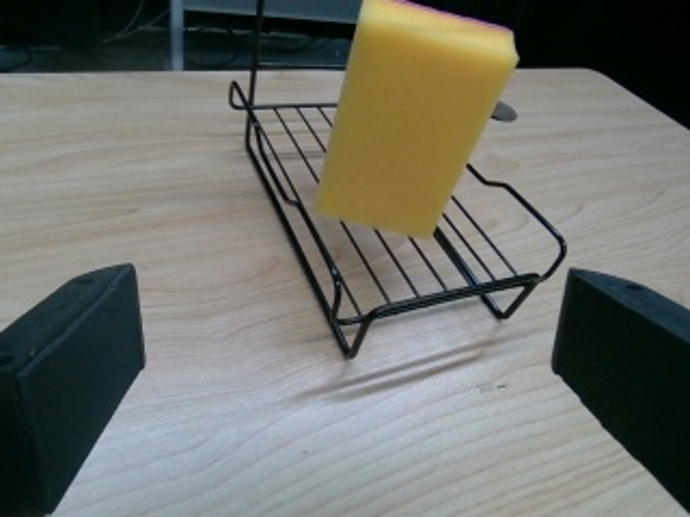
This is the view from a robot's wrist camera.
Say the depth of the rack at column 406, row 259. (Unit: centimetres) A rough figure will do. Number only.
31
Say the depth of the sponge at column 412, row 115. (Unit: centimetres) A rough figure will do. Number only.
22
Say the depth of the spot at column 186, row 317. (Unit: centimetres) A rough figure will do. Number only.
24
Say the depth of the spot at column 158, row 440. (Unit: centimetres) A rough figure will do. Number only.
20
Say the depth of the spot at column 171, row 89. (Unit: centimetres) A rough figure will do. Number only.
38
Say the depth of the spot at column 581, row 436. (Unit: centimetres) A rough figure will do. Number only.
25
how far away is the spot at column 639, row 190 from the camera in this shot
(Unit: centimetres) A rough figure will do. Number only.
45
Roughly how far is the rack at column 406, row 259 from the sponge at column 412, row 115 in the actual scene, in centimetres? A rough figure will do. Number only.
11
